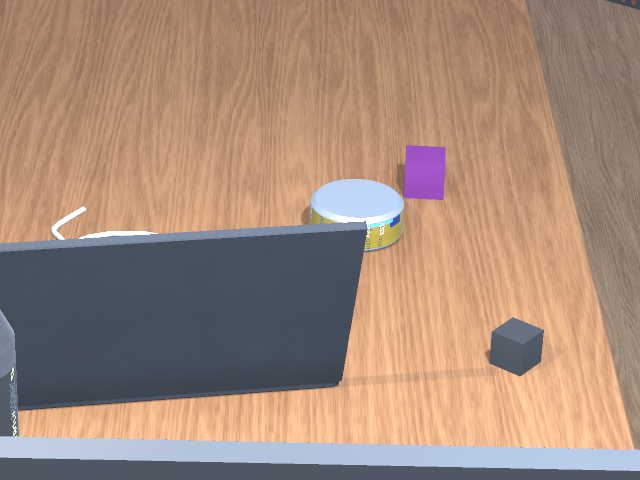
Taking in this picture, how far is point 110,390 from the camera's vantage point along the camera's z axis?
169.8cm

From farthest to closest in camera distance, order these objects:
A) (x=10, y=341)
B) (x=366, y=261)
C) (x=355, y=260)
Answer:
(x=366, y=261) → (x=355, y=260) → (x=10, y=341)

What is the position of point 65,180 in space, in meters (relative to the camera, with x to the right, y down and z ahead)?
(-0.241, -0.056, 2.049)

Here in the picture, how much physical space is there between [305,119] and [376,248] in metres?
0.283

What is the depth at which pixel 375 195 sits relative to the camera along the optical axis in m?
1.965

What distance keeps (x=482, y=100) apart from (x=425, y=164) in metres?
0.240

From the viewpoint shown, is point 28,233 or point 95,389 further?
point 28,233

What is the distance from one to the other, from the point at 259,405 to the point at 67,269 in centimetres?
22.3

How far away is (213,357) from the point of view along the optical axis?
1.687m

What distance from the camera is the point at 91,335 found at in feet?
5.384

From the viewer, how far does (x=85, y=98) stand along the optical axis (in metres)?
2.212

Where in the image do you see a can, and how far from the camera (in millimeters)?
(361, 207), 1944 millimeters

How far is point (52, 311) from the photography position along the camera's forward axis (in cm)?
161.2

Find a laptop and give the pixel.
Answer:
(180, 313)

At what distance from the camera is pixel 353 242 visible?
160.8cm

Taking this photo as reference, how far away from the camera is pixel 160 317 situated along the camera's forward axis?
64.50 inches

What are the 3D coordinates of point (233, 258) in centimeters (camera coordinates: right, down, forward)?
(-6.4, 1.4, 159.9)

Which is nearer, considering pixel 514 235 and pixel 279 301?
pixel 279 301

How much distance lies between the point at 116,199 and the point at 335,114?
28.7 centimetres
